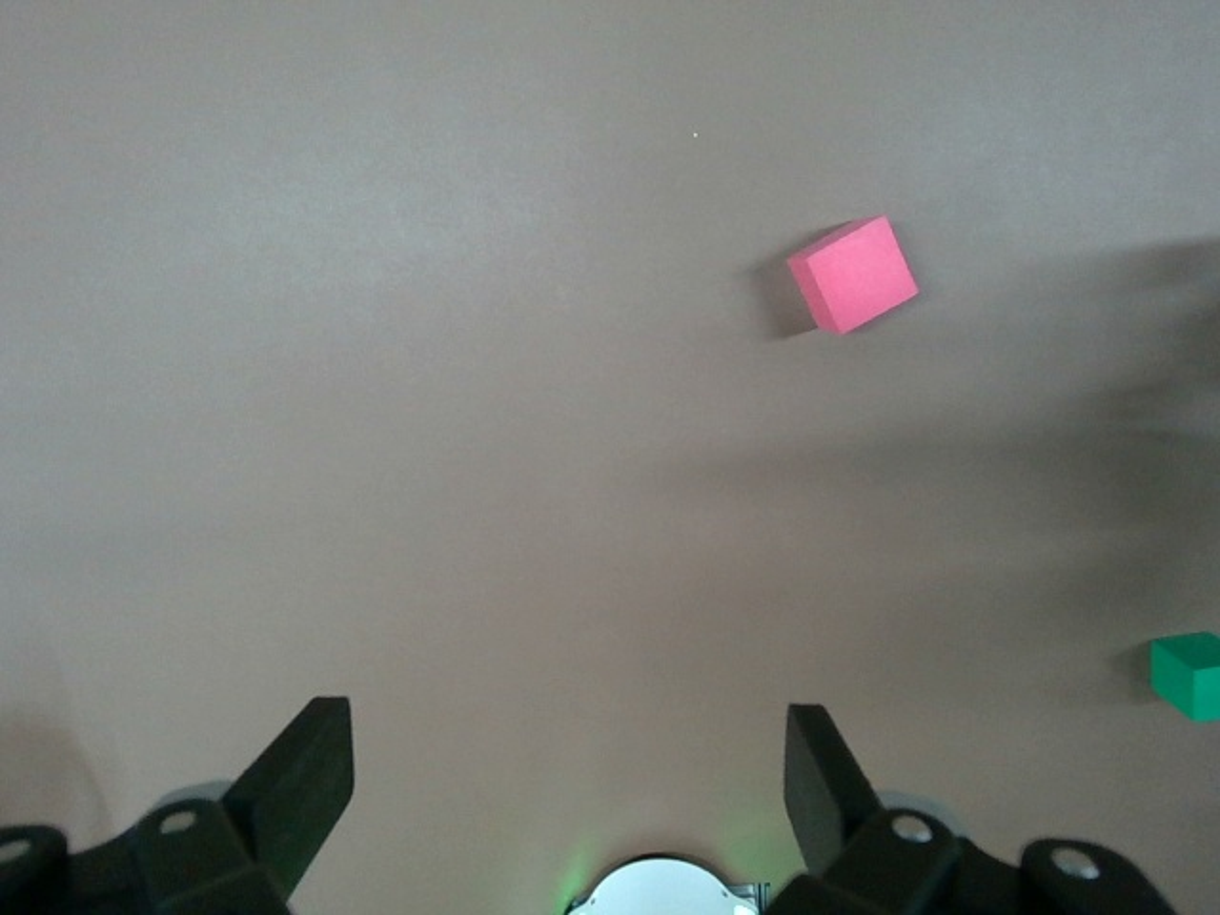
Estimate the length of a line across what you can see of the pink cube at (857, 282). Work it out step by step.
Real span: about 6.4 cm
Opposite edges: (833, 233), (875, 317)
Apparent span = sqrt((875 - 833)^2 + (317 - 233)^2) = 94 px
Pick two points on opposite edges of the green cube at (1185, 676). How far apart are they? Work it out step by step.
Real span: about 6.7 cm
Opposite edges: (1185, 635), (1185, 715)
Apparent span = 715 - 635 = 80 px
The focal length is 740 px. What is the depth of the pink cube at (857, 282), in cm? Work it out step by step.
Depth = focal length * real span / apparent span = 740 * 6.4 / 94 = 50.4 cm
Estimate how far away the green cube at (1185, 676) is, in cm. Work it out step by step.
Depth = focal length * real span / apparent span = 740 * 6.7 / 80 = 62.0 cm
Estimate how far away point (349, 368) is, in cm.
58.0
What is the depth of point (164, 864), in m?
0.098
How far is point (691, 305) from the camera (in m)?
0.565
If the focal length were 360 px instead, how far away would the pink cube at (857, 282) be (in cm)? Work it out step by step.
Depth = focal length * real span / apparent span = 360 * 6.4 / 94 = 24.5 cm
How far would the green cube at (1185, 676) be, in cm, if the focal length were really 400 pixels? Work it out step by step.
Depth = focal length * real span / apparent span = 400 * 6.7 / 80 = 33.5 cm
